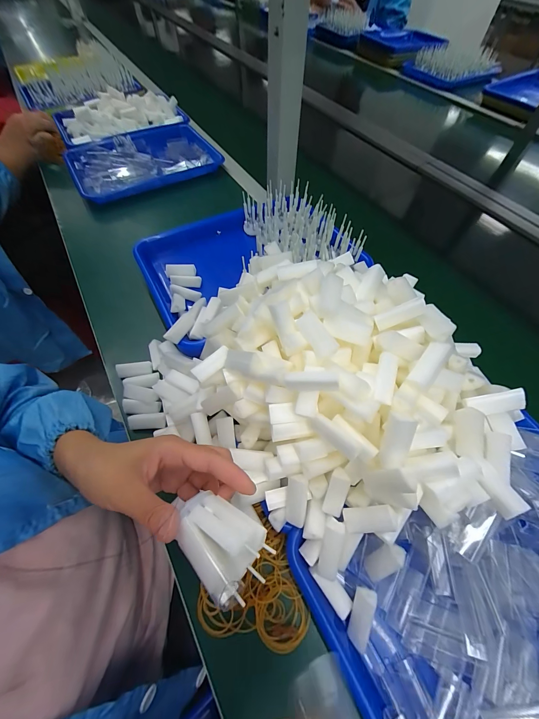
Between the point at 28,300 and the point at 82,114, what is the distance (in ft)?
1.878

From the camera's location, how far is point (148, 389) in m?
0.360

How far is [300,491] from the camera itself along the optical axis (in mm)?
278

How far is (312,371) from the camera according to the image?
243 millimetres

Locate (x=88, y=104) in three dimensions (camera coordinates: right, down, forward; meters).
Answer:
(-0.538, -0.756, 0.826)

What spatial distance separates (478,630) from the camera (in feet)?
0.801

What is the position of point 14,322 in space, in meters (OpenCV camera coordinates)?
(-0.730, -0.105, 0.797)

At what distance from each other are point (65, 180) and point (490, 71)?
159.1 centimetres

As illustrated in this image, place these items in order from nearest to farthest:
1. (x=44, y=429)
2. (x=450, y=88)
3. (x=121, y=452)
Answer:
(x=121, y=452) → (x=44, y=429) → (x=450, y=88)

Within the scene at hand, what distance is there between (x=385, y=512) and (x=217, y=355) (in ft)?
0.696

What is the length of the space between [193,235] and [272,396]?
38.4 centimetres

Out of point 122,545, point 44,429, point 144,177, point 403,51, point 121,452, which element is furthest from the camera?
point 403,51

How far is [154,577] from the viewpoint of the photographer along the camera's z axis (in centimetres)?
36.9

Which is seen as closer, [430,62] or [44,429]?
[44,429]

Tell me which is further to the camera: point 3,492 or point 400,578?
point 400,578

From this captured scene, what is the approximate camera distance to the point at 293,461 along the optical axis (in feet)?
0.846

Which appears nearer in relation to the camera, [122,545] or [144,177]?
[122,545]

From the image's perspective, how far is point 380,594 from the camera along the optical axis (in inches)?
10.66

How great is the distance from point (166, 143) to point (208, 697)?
1140mm

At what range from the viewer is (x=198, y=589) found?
0.274 metres

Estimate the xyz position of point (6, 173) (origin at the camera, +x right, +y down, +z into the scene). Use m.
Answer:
(-0.631, -0.445, 0.667)

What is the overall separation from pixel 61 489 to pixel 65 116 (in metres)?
1.072

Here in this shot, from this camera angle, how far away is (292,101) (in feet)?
1.737
